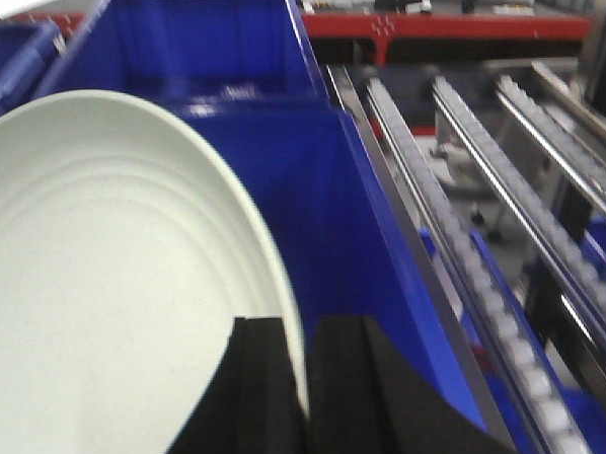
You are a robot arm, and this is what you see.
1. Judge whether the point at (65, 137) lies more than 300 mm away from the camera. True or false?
False
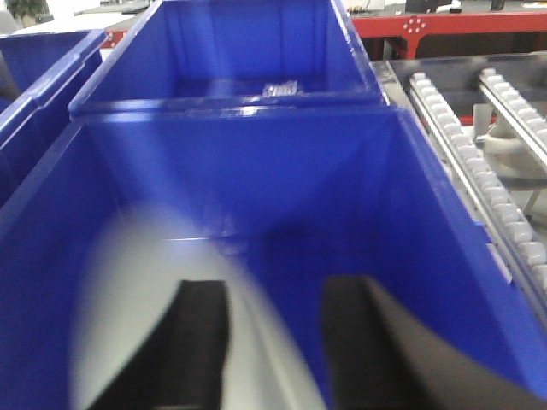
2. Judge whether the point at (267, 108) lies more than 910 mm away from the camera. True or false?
False
